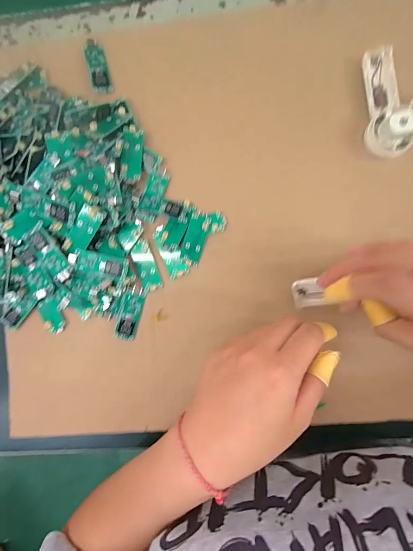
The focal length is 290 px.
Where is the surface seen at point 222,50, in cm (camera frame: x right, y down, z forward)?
(1.6, -22.4, 28.4)

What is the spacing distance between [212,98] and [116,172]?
0.126 metres

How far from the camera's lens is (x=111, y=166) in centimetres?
25.9

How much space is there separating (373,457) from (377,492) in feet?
0.135

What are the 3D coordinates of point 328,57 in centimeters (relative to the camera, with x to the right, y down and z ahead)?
(11.7, -20.8, 27.2)

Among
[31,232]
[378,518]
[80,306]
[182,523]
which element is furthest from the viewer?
[80,306]

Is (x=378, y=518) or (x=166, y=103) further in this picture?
(x=166, y=103)

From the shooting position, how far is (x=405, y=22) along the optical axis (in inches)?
10.60

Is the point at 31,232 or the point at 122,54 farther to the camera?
the point at 122,54

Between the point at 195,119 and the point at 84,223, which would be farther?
the point at 195,119

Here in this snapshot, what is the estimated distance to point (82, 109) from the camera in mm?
255

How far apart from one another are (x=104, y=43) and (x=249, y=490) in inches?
16.34

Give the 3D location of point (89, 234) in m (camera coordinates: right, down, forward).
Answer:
(-0.103, -0.036, 0.250)

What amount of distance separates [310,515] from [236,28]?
1.350 ft

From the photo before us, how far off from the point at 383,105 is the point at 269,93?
10.5 cm

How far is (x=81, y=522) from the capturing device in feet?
0.801

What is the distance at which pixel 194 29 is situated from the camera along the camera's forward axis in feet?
0.924

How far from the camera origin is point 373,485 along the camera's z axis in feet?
0.639

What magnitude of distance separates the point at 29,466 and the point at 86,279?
1.133 m

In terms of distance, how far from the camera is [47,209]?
240 millimetres

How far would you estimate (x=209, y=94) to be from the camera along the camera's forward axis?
0.950ft

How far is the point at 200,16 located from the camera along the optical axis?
0.282 m

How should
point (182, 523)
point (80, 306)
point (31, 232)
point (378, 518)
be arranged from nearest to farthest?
point (378, 518) → point (182, 523) → point (31, 232) → point (80, 306)
